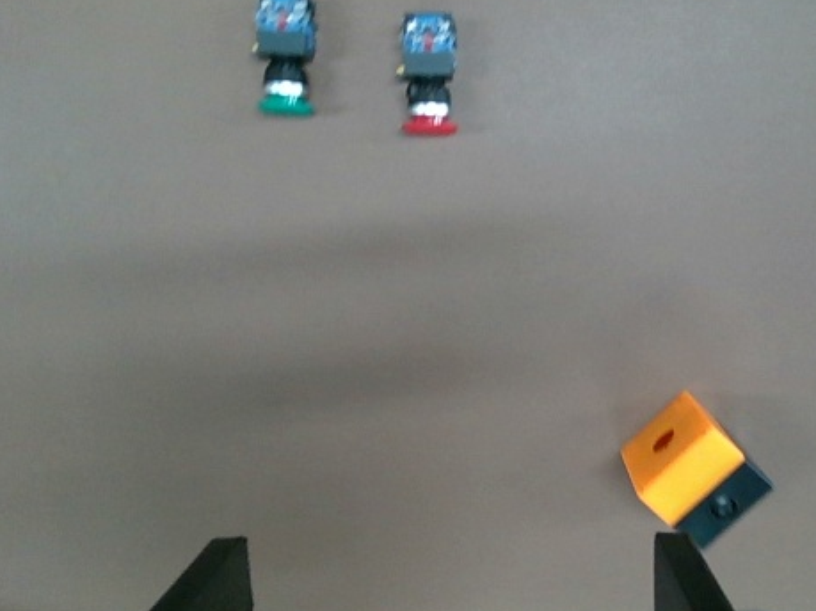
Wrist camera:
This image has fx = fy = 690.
Give your best guess for how wide the orange block is. (in centimetres) Approximately 9.5 centimeters.
Looking at this photo, what's the depth of the orange block? (in centimetres) 47.4 centimeters, roughly.
Checking: how far is the green-capped button at (285, 54) from my camera right now? (in centimetres) I'd estimate 46.1 centimeters.
Need depth of the red button at (431, 126) from the camera. (in centimetres) I'd estimate 47.3 centimeters.
